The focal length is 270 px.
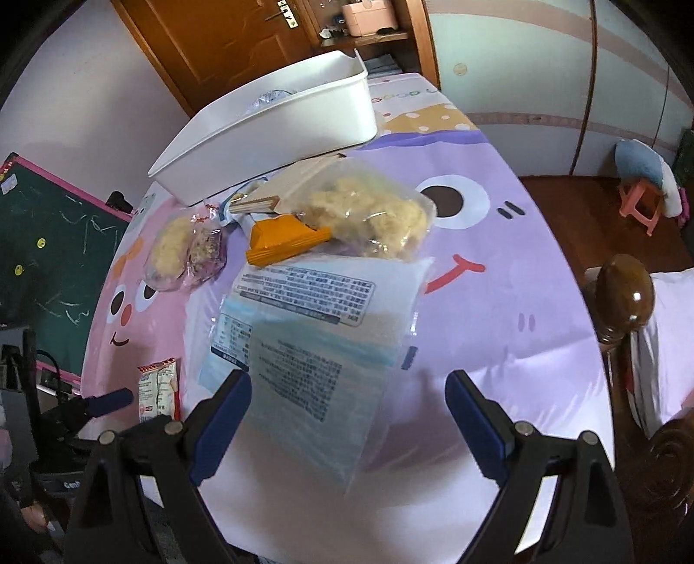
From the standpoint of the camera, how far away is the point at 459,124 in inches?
9.79

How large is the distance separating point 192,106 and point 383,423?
1.848 metres

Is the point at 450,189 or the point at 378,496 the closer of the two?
the point at 378,496

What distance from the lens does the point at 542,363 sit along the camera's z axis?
12.8cm

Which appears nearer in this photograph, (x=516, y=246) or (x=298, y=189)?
(x=516, y=246)

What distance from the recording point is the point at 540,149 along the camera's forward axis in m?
0.819

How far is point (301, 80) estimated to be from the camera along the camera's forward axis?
350 millimetres

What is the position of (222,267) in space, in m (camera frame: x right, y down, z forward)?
(-0.124, -0.031, 0.242)

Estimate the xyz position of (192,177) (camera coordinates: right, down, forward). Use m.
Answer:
(-0.204, -0.160, 0.280)

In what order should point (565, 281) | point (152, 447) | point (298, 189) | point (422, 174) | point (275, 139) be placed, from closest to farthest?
1. point (152, 447)
2. point (565, 281)
3. point (298, 189)
4. point (422, 174)
5. point (275, 139)

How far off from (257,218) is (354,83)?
16.5 centimetres

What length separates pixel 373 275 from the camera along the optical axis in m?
0.138

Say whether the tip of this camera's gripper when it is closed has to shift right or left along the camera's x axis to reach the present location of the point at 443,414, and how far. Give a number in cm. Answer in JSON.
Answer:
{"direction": "right", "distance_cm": 5.4}

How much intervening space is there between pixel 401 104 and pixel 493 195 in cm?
22.8

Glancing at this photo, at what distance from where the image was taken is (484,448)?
0.231ft

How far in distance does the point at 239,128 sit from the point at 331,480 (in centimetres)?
33.0

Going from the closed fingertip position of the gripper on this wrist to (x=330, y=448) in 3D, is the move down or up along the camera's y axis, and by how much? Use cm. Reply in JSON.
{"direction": "down", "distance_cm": 3.9}

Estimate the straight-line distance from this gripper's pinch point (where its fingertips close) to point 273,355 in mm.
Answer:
47

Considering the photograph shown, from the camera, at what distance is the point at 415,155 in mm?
239

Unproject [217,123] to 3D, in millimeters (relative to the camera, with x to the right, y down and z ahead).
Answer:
(-261, -354, 401)

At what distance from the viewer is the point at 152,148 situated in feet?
2.979

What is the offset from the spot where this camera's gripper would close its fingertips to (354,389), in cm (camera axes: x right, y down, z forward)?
(0.2, 0.6, -0.8)

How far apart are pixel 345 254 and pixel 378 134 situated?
20.0 centimetres

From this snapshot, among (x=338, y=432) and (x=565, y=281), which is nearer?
(x=338, y=432)

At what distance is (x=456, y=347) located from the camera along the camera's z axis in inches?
5.93

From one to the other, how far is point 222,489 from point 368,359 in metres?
0.154

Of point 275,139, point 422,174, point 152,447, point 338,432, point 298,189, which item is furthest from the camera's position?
point 275,139
